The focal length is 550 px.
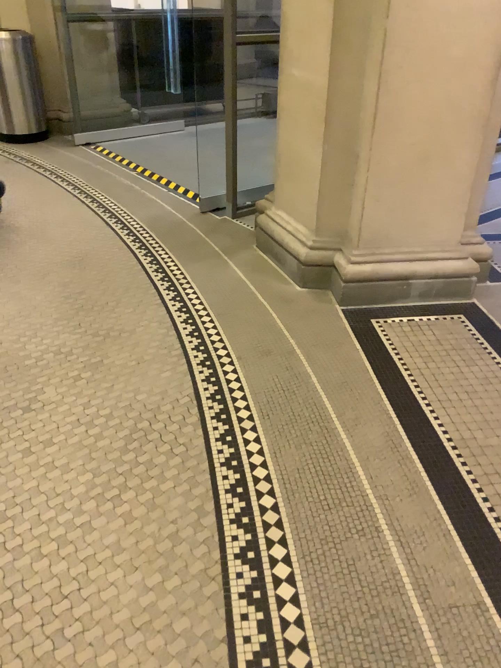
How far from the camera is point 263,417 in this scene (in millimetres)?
2137

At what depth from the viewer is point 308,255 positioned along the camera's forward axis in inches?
121

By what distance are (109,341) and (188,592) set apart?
134 cm

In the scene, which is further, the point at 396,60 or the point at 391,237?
the point at 391,237

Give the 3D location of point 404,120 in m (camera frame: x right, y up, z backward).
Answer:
(0.71, 0.94, -2.52)

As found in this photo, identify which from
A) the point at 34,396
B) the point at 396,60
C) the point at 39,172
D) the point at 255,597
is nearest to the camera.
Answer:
the point at 255,597

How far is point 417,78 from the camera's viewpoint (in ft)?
7.99

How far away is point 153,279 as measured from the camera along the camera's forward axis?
3.15 m

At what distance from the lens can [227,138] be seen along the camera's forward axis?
148 inches

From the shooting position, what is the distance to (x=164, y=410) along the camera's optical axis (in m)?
2.16

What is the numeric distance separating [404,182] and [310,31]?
86cm

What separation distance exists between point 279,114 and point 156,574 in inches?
94.6

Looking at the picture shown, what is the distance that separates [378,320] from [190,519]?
1.50 m

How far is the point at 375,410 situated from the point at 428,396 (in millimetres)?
248

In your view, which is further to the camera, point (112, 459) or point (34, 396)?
point (34, 396)

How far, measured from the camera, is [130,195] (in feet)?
14.3

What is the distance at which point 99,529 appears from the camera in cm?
168

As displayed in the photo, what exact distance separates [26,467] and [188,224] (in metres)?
2.33

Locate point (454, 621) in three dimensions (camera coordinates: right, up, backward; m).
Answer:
(0.54, -0.77, -1.45)

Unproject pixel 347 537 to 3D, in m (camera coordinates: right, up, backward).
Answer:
(0.29, -0.64, -1.67)

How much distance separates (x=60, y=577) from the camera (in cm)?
155

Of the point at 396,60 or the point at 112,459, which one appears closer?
the point at 112,459

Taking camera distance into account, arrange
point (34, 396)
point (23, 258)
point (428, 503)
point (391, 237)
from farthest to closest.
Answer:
point (23, 258), point (391, 237), point (34, 396), point (428, 503)
